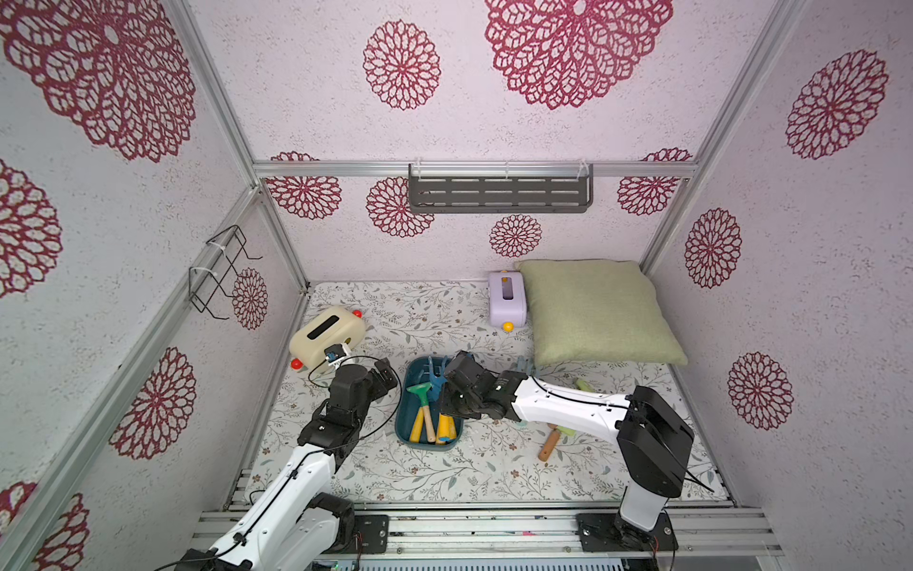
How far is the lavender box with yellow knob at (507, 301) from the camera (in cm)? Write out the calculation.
Edges: (487, 301), (527, 301)
Real size ≈ 11.9 cm
Apparent size = 527 - 487 = 40 px
Focal length ≈ 350 px
Distance from the camera = focal length · real size / apparent size = 350 · 11.9 / 40 = 104.1 cm
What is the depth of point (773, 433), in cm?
76.0
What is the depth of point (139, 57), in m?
0.629
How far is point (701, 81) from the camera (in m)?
0.817
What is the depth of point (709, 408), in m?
0.951
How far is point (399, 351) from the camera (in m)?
1.063
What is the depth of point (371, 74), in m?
0.798
